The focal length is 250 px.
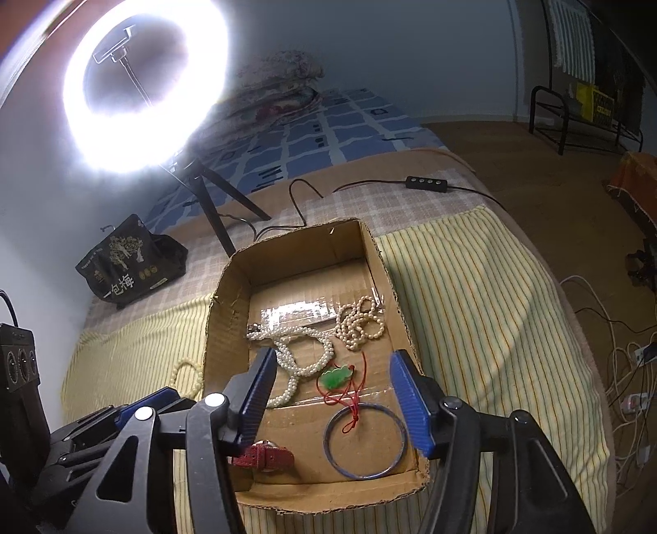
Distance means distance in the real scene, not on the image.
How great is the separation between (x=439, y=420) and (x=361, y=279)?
0.223 meters

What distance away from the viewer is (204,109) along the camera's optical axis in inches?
9.24

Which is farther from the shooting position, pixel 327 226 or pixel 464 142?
pixel 464 142

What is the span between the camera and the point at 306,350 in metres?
0.255

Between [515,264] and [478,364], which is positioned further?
[515,264]

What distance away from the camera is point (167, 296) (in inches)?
15.24

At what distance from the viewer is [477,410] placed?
0.580 feet

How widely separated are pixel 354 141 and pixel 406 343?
59.5cm

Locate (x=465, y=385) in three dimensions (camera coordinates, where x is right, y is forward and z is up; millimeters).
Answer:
(123, 193, -91)

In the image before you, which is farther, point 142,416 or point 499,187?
point 499,187

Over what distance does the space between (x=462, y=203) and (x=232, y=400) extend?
0.381m

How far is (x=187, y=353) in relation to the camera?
298 mm

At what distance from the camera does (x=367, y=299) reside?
0.878ft

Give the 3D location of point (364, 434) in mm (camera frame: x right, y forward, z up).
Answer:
(29, 189, -128)

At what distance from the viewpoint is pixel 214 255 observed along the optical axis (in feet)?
1.364

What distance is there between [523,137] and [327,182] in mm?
1583

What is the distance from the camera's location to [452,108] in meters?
1.243

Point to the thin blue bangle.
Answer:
[366, 442]
